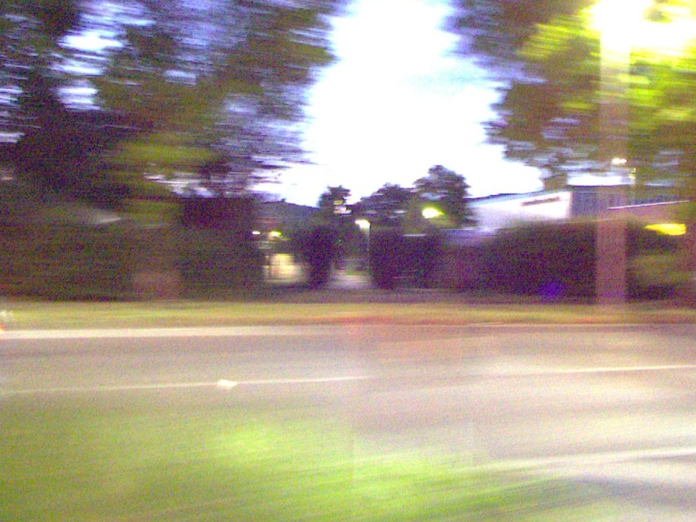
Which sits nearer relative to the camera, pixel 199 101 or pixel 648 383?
pixel 648 383

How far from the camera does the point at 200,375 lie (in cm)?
775

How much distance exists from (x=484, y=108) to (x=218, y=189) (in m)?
7.38

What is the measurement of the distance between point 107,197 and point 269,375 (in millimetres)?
11833

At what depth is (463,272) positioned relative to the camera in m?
20.4

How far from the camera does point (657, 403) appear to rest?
6.80 m

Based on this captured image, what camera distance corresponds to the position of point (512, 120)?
645 inches

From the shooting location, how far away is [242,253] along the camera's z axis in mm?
17819

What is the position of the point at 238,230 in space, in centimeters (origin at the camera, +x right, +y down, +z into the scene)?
(-271, -75, 1813)

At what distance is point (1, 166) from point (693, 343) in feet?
54.0

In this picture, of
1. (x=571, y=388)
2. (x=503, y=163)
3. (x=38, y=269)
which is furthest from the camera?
(x=503, y=163)

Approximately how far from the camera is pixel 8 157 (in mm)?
19012

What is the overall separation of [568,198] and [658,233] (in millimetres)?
42681

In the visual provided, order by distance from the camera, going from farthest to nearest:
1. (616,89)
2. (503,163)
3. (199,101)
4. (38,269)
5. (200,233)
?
(503,163)
(200,233)
(38,269)
(616,89)
(199,101)

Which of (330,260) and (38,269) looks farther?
(330,260)

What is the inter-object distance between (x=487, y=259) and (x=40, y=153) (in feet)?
41.6

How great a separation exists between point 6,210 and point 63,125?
3.66 m

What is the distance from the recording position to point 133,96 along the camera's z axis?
1215 centimetres

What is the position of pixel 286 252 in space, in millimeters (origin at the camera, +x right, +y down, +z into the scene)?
(-1559, -196, 18328)

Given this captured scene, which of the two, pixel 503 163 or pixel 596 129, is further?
pixel 503 163

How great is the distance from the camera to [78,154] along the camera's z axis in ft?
63.9

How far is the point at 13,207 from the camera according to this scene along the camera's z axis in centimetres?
1654

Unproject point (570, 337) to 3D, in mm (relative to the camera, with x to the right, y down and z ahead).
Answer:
(3651, 1200, 11776)
